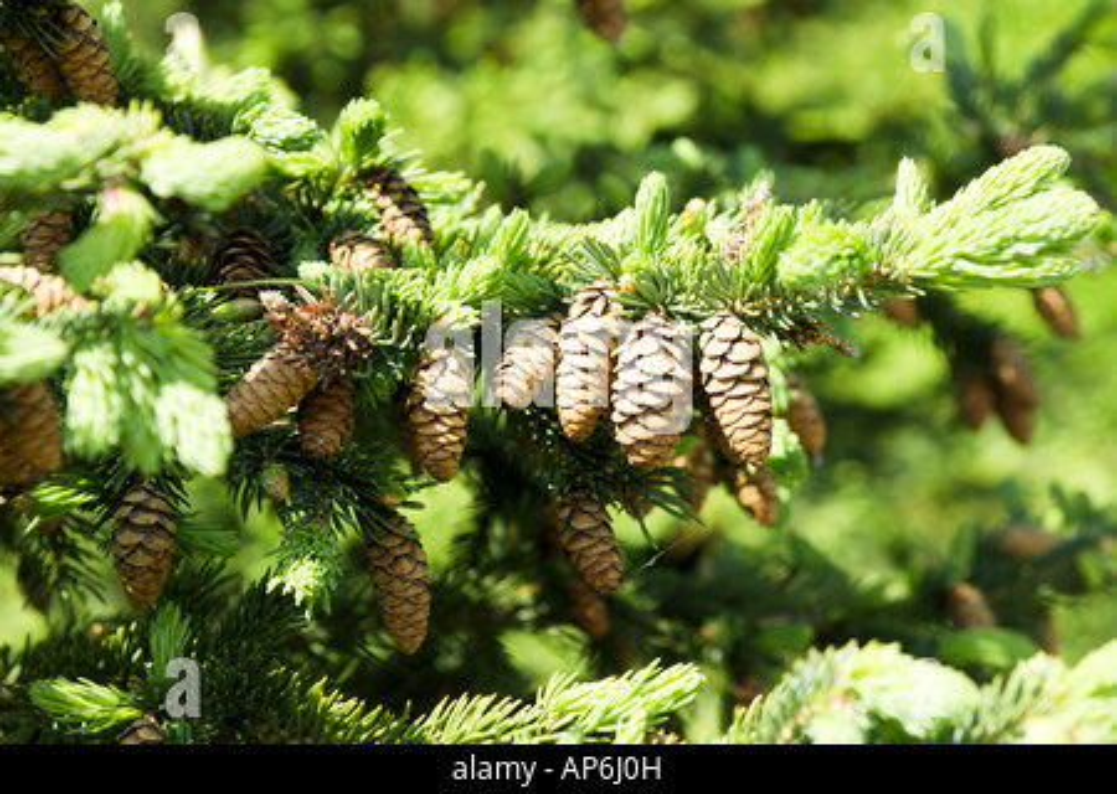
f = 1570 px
Q: From this vantage point, how far off is the hanging pine cone at x=587, y=358 in cm?
A: 43.9 centimeters.
Q: What is the depth value of the spot at x=594, y=554 in cm?
A: 47.5 centimeters.
Q: How far is the spot at x=13, y=162 from the hanging pine cone at x=587, y=358 in cm?
A: 15.9 centimeters.
Q: From the camera, how far is the spot at x=314, y=537 in cm?
A: 45.1 centimeters.
Q: What's the distance from my viewpoint to the spot at x=13, y=162 in cm?
A: 37.7 centimeters.
Q: Estimate the distance that separates the spot at x=43, y=296 and the spot at x=314, y=537. Use cm.
A: 10.2 centimeters.
